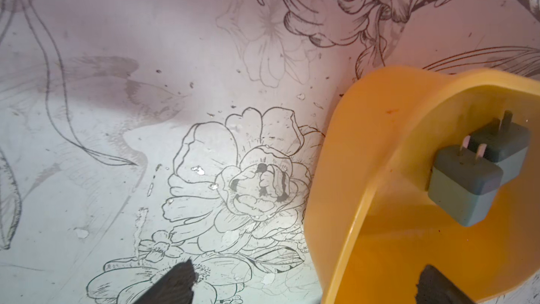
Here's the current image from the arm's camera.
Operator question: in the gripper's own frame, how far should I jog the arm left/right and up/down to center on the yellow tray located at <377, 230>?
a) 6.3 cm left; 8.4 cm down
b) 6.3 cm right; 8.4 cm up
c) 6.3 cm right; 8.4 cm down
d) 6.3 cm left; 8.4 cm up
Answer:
c
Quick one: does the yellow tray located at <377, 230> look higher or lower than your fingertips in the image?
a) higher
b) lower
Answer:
a
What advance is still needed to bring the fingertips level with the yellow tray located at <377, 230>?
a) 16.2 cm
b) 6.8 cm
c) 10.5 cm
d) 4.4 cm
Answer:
c
